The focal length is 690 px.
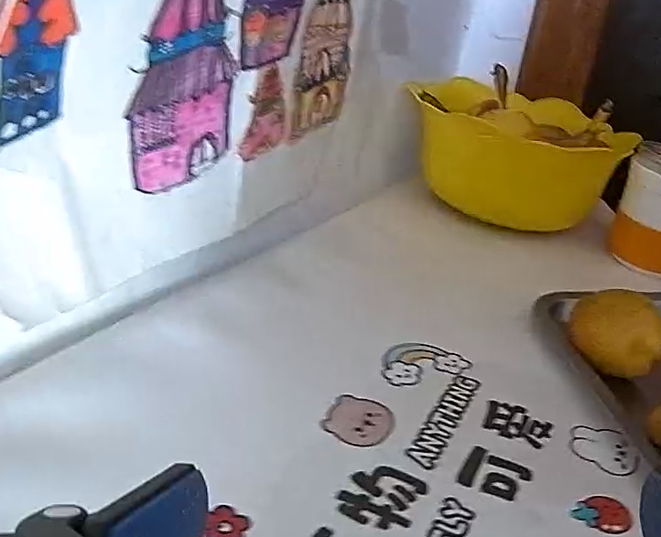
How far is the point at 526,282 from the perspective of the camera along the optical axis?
1.650 feet

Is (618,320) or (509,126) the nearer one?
(618,320)

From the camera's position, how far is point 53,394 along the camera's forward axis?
28.2 cm

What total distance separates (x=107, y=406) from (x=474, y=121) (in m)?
0.364

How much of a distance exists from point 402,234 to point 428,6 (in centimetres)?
22.5

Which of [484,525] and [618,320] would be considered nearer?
[484,525]

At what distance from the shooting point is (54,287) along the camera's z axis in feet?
0.909

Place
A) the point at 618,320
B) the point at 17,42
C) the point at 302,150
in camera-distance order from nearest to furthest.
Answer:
1. the point at 17,42
2. the point at 618,320
3. the point at 302,150

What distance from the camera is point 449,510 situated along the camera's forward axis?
0.278 metres

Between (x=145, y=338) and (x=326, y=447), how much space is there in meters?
0.112

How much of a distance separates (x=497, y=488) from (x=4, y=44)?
285 mm

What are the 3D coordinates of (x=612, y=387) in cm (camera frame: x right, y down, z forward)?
(17.1, 7.2, 38.5)

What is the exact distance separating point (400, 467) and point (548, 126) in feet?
1.415

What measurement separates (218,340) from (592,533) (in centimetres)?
21.3

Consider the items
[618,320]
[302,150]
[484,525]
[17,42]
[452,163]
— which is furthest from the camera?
[452,163]

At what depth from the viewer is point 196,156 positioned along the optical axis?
1.195 ft

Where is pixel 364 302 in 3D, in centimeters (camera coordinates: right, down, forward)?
(2.2, 2.2, 43.5)

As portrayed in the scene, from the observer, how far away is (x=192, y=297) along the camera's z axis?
0.390m

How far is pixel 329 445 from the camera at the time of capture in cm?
30.7

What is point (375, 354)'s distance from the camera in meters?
0.383

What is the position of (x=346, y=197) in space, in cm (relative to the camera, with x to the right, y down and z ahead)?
(1.3, -6.0, 57.1)

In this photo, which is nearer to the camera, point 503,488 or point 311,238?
point 503,488

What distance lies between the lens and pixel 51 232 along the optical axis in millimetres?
280
